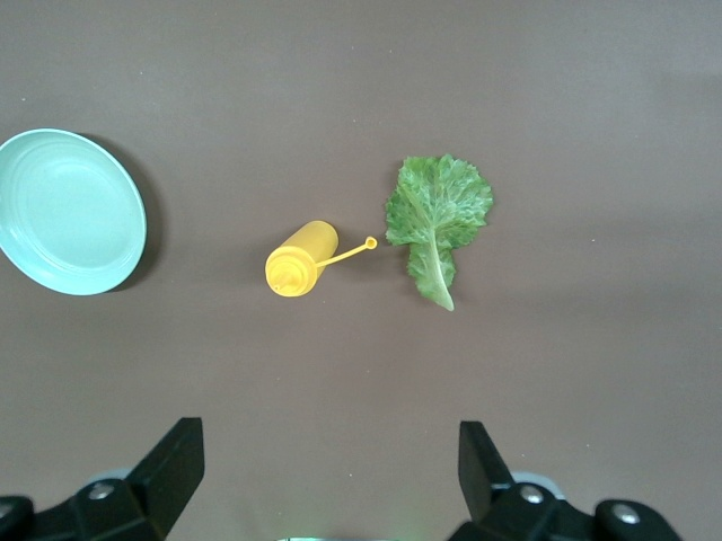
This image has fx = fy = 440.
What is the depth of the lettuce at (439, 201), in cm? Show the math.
Real size ≈ 13.8 cm
Edge pixels: (411, 276), (456, 159)
Size in pixels = √((456 − 411)² + (276 − 159)²) = 125 px
Depth = focal length × real size ÷ size in pixels = 440 × 13.8 ÷ 125 = 48.6 cm
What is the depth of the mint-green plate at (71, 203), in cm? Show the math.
Real size ≈ 19.5 cm
Edge pixels: (73, 133), (73, 293)
Size in pixels = 293 − 133 = 160 px
Depth = focal length × real size ÷ size in pixels = 440 × 19.5 ÷ 160 = 53.6 cm
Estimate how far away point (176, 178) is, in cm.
51.6
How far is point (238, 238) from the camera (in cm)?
53.1
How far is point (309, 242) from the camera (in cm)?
41.8
